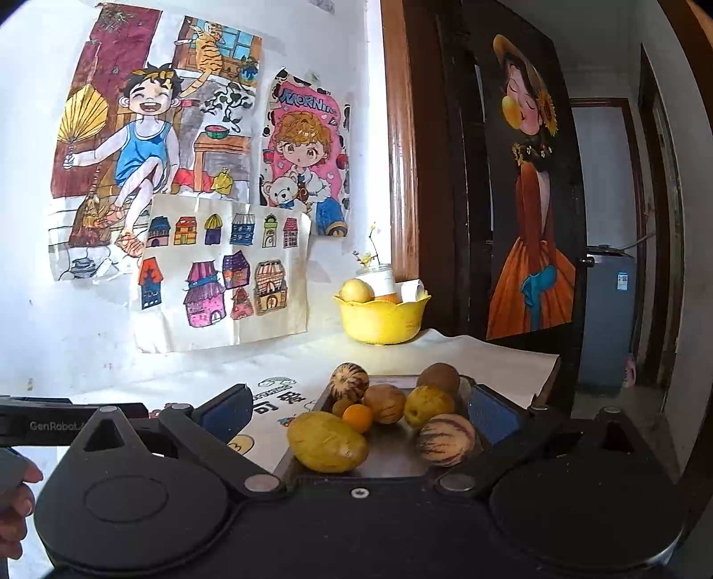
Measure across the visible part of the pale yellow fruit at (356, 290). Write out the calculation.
Physical size ≈ 6.4 cm
Edges: (340, 289), (373, 292)
Size in pixels = √((373 − 340)² + (292 − 289)²) = 33 px
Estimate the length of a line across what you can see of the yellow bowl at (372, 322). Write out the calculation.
Physical size ≈ 16.3 cm
Edges: (342, 320), (421, 318)
Size in pixels = √((421 − 342)² + (320 − 318)²) = 79 px
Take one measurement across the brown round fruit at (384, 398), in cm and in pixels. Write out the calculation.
Physical size ≈ 4.4 cm
Edges: (379, 423), (387, 384)
Size in pixels = √((387 − 379)² + (423 − 384)²) = 40 px
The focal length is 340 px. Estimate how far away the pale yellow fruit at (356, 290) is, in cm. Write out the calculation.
Distance from the camera = focal length × physical size / size in pixels = 340 × 6.4 / 33 = 65.9 cm
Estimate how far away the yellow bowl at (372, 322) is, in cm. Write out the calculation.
Distance from the camera = focal length × physical size / size in pixels = 340 × 16.3 / 79 = 70.2 cm
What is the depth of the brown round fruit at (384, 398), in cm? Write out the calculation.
Distance from the camera = focal length × physical size / size in pixels = 340 × 4.4 / 40 = 37.4 cm
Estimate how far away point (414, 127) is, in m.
0.731
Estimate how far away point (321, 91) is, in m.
0.667
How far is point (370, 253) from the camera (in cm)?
77.7
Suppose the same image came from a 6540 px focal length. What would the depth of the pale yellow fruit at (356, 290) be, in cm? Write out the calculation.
Distance from the camera = focal length × physical size / size in pixels = 6540 × 6.4 / 33 = 1268.4 cm
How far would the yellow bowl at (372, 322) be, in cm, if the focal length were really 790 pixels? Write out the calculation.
Distance from the camera = focal length × physical size / size in pixels = 790 × 16.3 / 79 = 163.0 cm
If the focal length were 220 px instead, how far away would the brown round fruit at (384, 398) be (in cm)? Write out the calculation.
Distance from the camera = focal length × physical size / size in pixels = 220 × 4.4 / 40 = 24.2 cm
